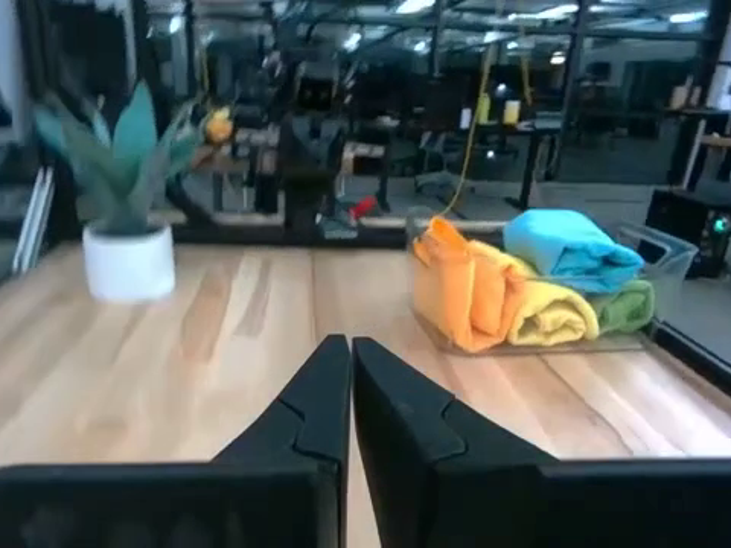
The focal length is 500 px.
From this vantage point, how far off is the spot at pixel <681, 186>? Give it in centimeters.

Close to 379.7 centimeters.

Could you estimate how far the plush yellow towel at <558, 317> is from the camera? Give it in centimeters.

Estimated at 50.2 centimeters.

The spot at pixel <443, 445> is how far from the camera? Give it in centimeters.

Close to 6.3 centimeters.

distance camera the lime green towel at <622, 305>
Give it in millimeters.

Around 529 millimeters.

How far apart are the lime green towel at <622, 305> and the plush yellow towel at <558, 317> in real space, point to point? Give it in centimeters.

Around 7.9 centimeters, point to point.

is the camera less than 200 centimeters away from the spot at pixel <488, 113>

no

